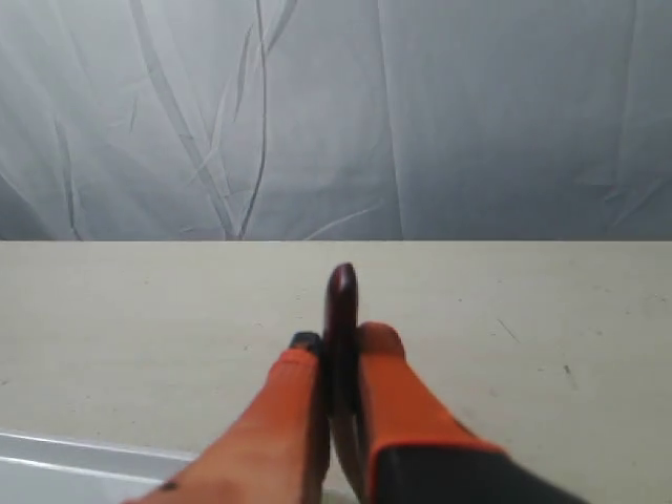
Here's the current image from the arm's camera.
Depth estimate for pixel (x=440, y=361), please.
Approximately 39.7cm.
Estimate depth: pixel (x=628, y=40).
Approximately 50.4cm.
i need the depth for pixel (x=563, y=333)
Approximately 40.6cm.
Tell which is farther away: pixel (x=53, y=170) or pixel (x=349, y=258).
Pixel (x=53, y=170).
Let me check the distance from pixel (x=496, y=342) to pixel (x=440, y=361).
Approximately 4.8cm.
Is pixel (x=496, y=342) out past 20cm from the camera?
Yes.
